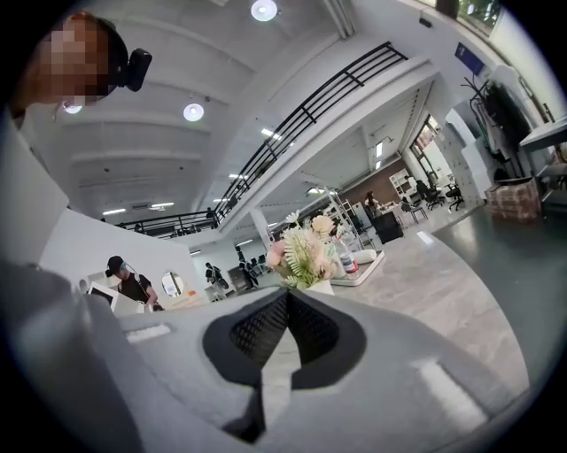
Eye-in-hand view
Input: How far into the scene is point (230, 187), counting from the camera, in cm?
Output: 471.1 cm
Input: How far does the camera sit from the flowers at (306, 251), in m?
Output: 0.210 m
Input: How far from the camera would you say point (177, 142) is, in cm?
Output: 397.7 cm
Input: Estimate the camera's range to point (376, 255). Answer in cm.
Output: 65.8 cm
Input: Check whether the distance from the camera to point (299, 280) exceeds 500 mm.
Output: no
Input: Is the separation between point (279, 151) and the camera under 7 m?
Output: yes
